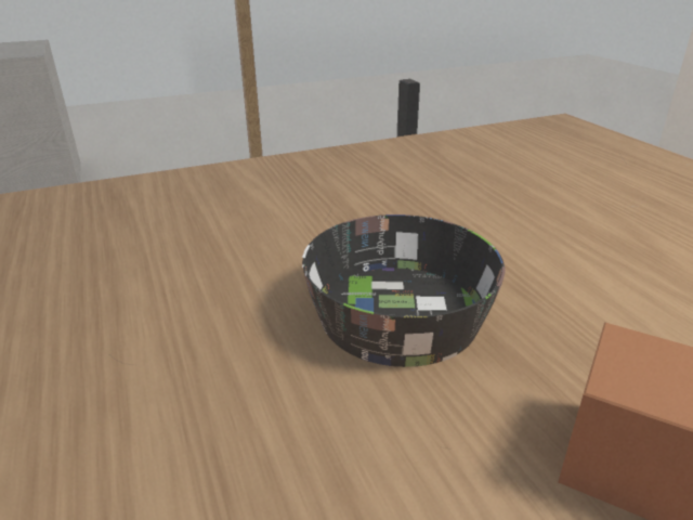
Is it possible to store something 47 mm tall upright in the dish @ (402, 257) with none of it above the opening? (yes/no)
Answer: No.
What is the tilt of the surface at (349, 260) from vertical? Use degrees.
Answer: 15 deg.
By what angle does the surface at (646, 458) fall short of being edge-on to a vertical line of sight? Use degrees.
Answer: 0 deg.
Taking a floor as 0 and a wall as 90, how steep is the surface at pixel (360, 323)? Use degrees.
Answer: 79 deg.
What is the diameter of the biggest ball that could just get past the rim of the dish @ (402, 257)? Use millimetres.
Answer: 101 mm.
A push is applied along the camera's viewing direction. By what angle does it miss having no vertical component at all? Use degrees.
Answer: 30 deg.
